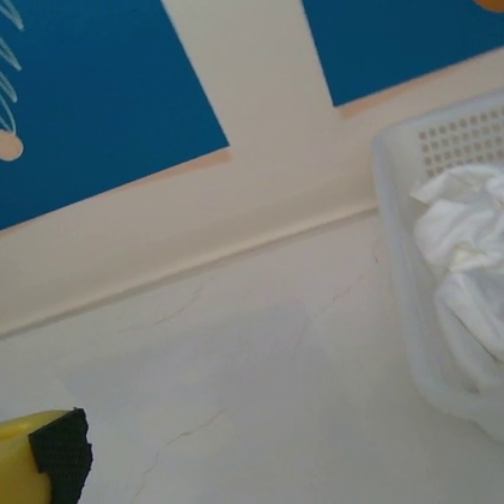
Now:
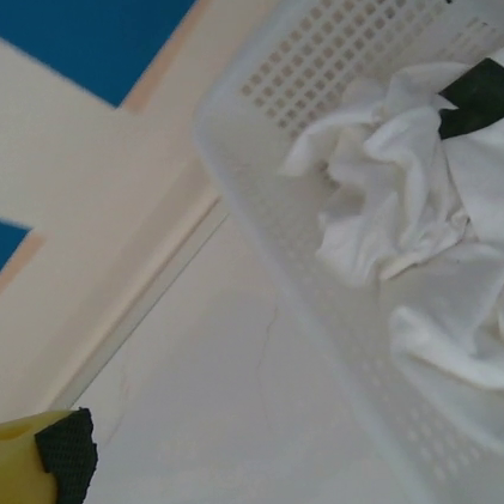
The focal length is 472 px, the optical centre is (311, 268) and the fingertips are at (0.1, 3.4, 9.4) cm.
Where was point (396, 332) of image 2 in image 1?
[447, 284]
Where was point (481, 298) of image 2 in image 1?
out of view
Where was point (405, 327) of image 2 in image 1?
[455, 285]
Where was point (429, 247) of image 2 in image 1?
[497, 258]
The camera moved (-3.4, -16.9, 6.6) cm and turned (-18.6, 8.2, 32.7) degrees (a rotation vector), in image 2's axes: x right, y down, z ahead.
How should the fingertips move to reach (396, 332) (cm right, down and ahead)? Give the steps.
In image 1: (447, 284)
Lens distortion: small
With the camera's turn undone = (447, 284) rotated by (18.6, -8.2, -32.7) degrees = (328, 75)
Disparity in y = 75 − 332 = -257 px
Pixels from centre = 75 − 268 = -193 px
Depth = (focal length × move down − pixels from centre × move ahead) / disparity = (472 × (-16.9) − (-193) × 6.6) / (-257) = (-7976.8 − (-1273.8)) / (-257) = -6703 / (-257) = 26.1 cm
Right of the camera = (x − centre x) × depth / focal length = (396 − 311) × 26.1 / 472 = 4.7 cm
Down from the camera = (y − centre y) × depth / focal length = (332 − 268) × 26.1 / 472 = 3.5 cm
From the fingertips = (right, down, depth) − fingertips = (4.7, 3.5, 26.1) − (0.1, 3.4, 9.4) = (4.6, 0.1, 16.7) cm
Is that point where the fingertips would close? no
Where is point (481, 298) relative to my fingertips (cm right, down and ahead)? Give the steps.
In image 1: out of view, so can't triangulate
Depth by eye ≈ 25.5 cm
Right of the camera = (x − centre x) × depth / focal length = (481 − 311) × 25.5 / 472 = 9.2 cm
Down from the camera = (y − centre y) × depth / focal length = (298 − 268) × 25.5 / 472 = 1.6 cm
From the fingertips = (right, down, depth) − fingertips = (9.2, 1.6, 25.5) − (0.1, 3.4, 9.4) = (9.1, -1.8, 16.1) cm
Is that point where the fingertips would close? no
